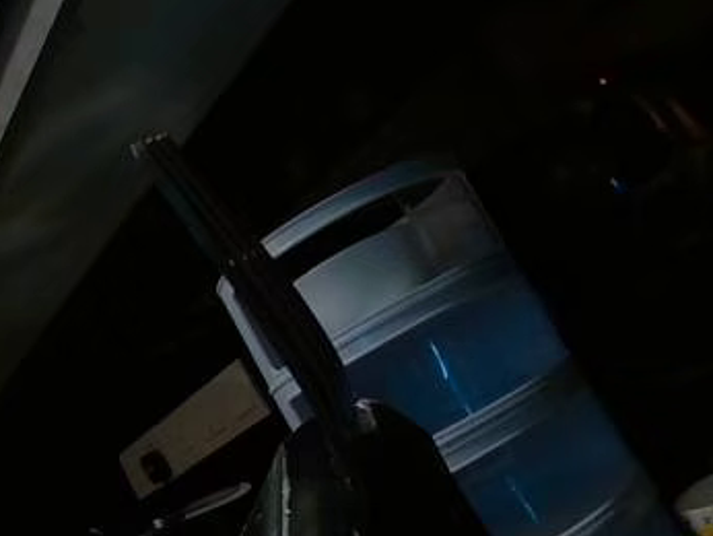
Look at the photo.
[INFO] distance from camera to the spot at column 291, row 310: 7.8 cm.
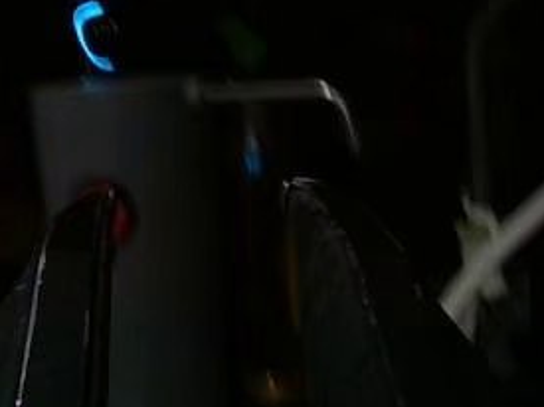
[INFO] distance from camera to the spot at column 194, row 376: 53.3 cm.
